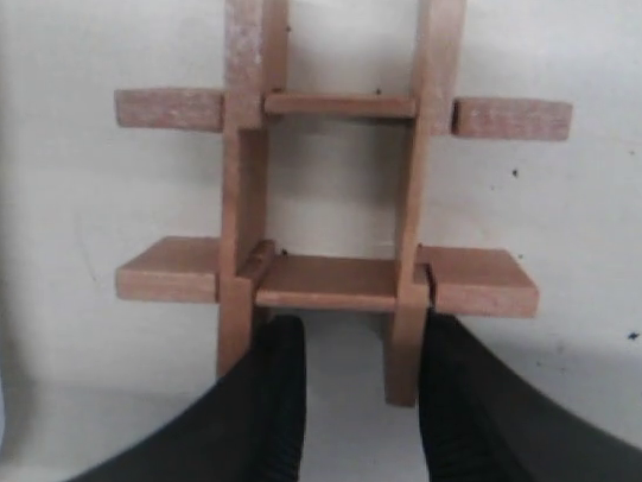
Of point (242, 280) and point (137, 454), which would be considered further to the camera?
point (242, 280)

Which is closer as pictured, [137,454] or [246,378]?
[137,454]

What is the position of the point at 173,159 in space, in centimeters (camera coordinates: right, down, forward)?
(-3.1, -1.7, 12.6)

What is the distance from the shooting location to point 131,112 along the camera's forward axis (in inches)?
3.84

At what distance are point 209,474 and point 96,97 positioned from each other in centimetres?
8.9

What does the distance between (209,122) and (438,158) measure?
50 mm

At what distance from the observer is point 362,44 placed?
11.7 centimetres

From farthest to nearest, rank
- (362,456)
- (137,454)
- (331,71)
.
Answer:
(362,456) → (331,71) → (137,454)

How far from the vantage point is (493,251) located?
0.124 metres

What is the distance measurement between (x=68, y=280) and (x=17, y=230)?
0.015m

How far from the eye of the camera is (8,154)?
127mm

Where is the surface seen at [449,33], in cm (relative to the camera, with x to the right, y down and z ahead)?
(2.0, -3.3, 9.1)

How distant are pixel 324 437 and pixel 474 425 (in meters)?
0.071

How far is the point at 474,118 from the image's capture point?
0.094 metres

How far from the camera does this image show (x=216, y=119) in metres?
0.098

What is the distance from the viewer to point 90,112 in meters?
0.124

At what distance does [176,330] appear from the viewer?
0.136 meters

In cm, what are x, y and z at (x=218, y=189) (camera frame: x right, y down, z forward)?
(-2.2, -1.1, 12.7)

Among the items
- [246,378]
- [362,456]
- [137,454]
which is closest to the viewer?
[137,454]

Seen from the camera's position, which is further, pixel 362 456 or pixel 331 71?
pixel 362 456

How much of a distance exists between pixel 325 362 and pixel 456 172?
0.172 ft

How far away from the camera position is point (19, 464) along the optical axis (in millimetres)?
148

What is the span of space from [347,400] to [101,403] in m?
0.058
